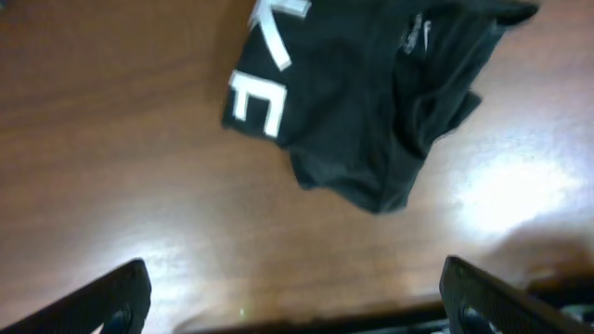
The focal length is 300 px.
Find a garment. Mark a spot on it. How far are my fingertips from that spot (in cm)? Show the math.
Where the fingertips would meet: pixel (294, 274), depth ≈ 9.5 cm
Garment: pixel (349, 91), depth ≈ 25.5 cm
Forward = object depth − fingertip depth = 25.5 − 9.5 = 16.0 cm
Right of the fingertips ≈ 4.5 cm
Down from the fingertips ≈ -9.8 cm
Straight-line distance = √(forward² + right² + down²) = √(16.0² + 4.5² + (-9.8)²) = 19.3 cm
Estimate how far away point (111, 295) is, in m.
0.08
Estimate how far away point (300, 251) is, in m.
0.37
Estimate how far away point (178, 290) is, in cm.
38.8
